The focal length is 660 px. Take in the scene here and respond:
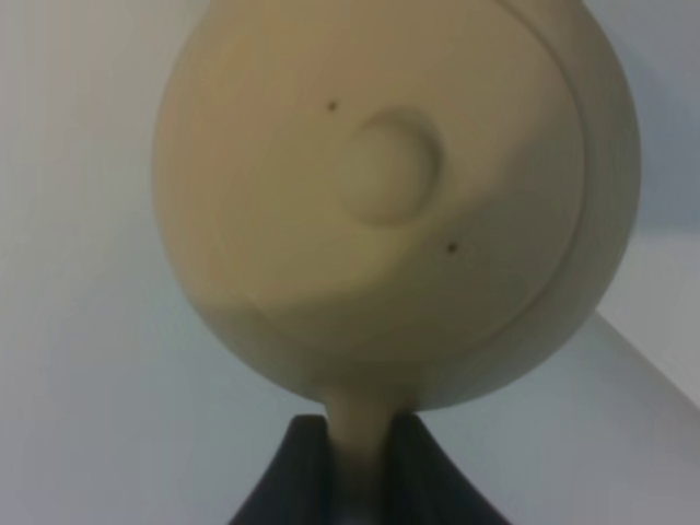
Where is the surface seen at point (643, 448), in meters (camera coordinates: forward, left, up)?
(0.283, -0.124, -0.080)

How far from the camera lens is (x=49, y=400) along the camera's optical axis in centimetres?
26.3

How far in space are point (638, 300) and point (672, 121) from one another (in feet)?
0.225

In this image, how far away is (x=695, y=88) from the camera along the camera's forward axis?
215 millimetres

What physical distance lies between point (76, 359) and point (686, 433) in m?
0.248

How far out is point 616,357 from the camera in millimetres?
268

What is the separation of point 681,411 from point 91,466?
243 mm

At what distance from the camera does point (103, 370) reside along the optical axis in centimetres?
26.0

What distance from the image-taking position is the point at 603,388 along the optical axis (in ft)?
0.897

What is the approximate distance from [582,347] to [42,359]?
21.0 centimetres

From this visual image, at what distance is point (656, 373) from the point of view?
0.270 metres

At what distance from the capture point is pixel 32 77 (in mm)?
217

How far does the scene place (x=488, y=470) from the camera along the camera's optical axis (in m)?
0.284

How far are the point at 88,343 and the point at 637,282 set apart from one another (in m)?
0.209

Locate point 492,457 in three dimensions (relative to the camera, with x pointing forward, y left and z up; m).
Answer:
(0.283, -0.061, -0.084)

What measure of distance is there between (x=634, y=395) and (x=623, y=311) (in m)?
0.041

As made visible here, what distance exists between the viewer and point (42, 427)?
26.8cm

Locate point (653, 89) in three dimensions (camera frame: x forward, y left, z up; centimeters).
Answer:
(22.1, -10.0, 5.6)
